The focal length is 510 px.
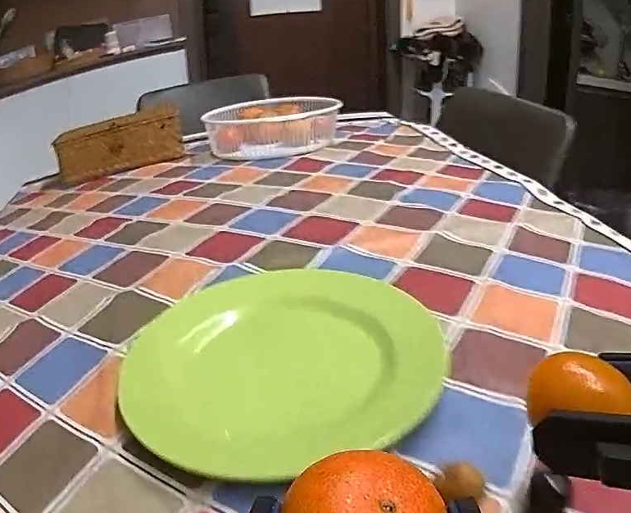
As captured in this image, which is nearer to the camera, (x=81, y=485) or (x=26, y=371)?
(x=81, y=485)

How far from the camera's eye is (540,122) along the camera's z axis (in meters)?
0.72

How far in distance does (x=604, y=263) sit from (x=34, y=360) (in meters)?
0.55

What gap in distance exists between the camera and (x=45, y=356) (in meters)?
0.38

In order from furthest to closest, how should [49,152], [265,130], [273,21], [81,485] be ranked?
[273,21]
[49,152]
[265,130]
[81,485]

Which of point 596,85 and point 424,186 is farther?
point 596,85

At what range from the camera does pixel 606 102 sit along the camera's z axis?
1947mm

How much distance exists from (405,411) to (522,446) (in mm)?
73

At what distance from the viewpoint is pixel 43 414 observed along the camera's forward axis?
31.7 centimetres

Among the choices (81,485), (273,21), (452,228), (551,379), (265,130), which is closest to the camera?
(551,379)

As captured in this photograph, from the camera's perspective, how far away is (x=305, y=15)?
2.28 m

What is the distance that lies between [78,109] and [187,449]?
1.88 metres

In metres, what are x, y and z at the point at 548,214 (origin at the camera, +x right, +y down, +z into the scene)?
(0.289, -0.065, 0.590)

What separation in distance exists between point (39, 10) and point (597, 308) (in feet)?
7.57

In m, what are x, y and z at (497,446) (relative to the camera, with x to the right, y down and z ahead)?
(0.104, 0.106, 0.260)

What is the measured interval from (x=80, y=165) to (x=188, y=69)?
3.856ft

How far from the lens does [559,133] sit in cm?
67.6

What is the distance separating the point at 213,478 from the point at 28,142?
6.399 ft

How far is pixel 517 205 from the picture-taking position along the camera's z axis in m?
0.61

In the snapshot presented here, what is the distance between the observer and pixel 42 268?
0.56m

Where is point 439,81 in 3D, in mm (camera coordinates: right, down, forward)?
(518, -796, 2101)

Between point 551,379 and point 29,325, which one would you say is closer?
point 551,379

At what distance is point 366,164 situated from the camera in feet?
2.63
